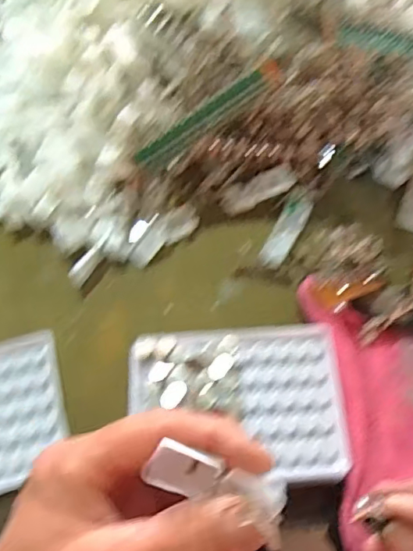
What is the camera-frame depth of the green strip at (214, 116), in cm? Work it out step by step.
Opposite edges: (140, 167), (279, 64)
Real size across the view ≈ 12.7 cm
Size in pixels = √((279 − 140)² + (167 − 64)²) = 173 px
Focal length ≈ 530 px
Depth = focal length × real size / size in pixels = 530 × 12.7 / 173 = 38.9 cm
